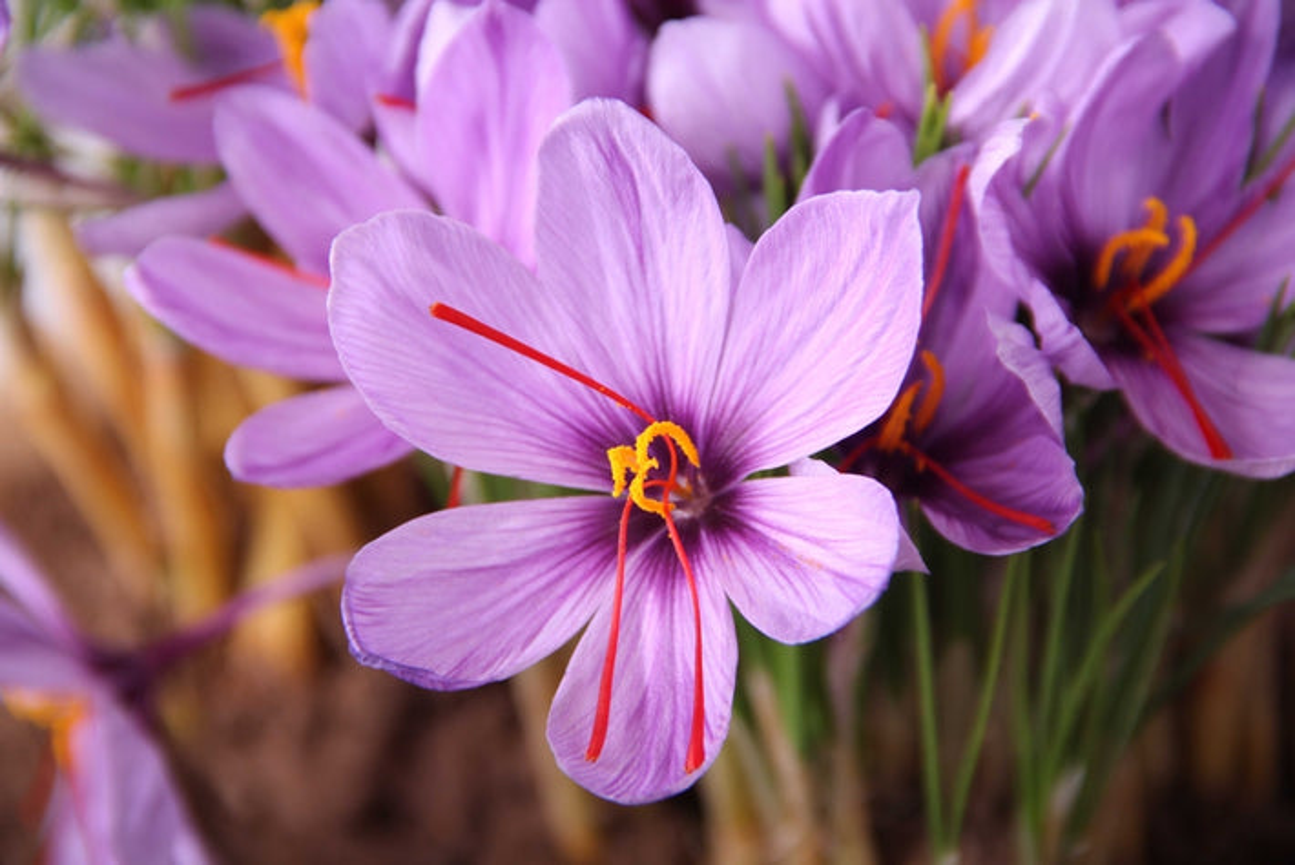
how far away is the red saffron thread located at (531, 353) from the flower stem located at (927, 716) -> 5.4 centimetres
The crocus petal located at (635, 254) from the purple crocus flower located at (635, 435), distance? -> 1.7 centimetres
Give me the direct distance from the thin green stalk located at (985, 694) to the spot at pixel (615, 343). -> 5.2 centimetres
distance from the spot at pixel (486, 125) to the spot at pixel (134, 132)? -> 5.7 centimetres
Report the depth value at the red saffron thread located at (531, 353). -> 14.6 centimetres
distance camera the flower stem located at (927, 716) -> 17.1 centimetres
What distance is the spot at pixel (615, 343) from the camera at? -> 15.2 centimetres
